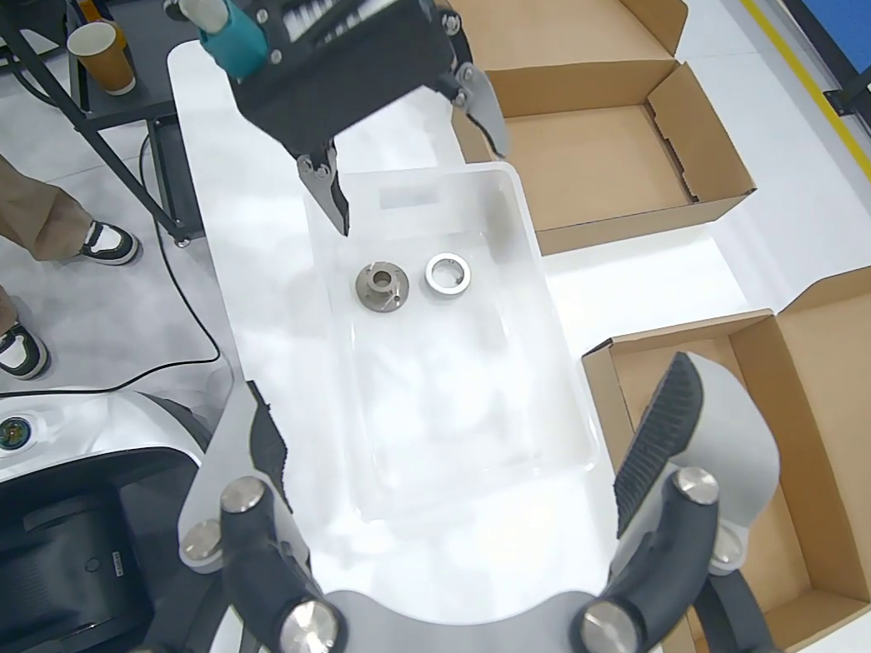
For my lab report, what is the width of the grey flanged hub?
=> 5.5 cm
Which is the more distant of the grey flanged hub and the paper cup?
=> the paper cup
